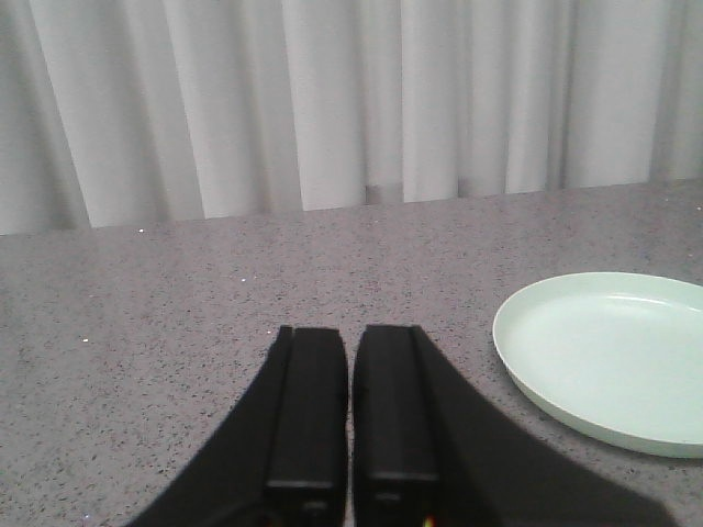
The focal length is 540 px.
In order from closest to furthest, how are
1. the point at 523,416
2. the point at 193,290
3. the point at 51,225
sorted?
the point at 523,416 → the point at 193,290 → the point at 51,225

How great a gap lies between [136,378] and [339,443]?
14.69 inches

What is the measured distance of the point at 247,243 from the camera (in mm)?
630

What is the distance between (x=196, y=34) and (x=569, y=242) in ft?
1.58

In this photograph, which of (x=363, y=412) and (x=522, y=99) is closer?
(x=363, y=412)

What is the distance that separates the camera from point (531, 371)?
1.204 feet

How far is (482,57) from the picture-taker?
659mm

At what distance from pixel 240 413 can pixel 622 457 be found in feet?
0.95

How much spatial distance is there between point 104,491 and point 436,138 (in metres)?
0.53

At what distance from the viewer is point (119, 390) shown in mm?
396

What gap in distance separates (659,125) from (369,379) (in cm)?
72.1

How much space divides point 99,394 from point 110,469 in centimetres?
8.3

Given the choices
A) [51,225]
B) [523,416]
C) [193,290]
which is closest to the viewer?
[523,416]

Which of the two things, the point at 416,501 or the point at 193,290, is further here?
the point at 193,290

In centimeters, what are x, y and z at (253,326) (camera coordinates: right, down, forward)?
(-8.5, 7.5, 45.9)

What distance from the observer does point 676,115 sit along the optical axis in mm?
683

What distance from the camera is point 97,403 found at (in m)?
0.39

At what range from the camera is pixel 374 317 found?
17.93 inches

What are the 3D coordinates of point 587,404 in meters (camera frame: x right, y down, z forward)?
(0.145, 0.102, 0.334)

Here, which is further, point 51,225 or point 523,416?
point 51,225

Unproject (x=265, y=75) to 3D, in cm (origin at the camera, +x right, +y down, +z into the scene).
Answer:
(-11.0, -20.7, 68.1)

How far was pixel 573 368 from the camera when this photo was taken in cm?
36.8

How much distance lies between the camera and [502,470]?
0.220 feet
